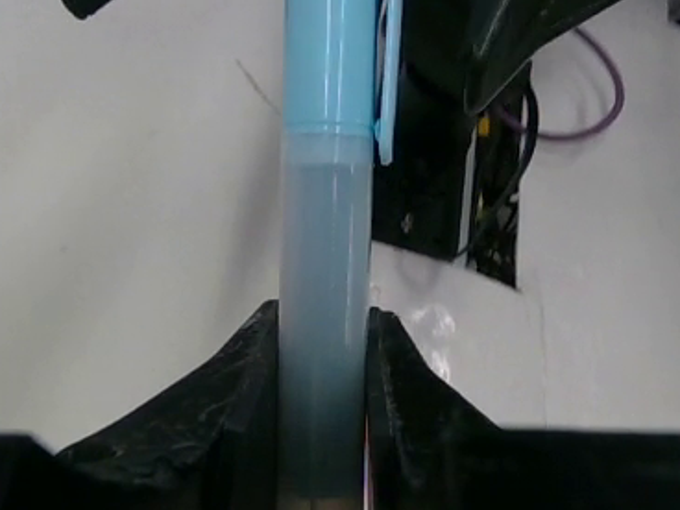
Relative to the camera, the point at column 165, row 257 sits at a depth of 0.427 m.
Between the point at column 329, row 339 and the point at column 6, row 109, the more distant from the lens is the point at column 6, row 109.
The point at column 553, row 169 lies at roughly 0.542 m from the camera.
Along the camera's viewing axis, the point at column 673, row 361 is 0.474 m out.
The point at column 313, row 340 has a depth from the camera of 0.114 m.
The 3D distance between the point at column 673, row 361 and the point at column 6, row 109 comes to 0.459 m.
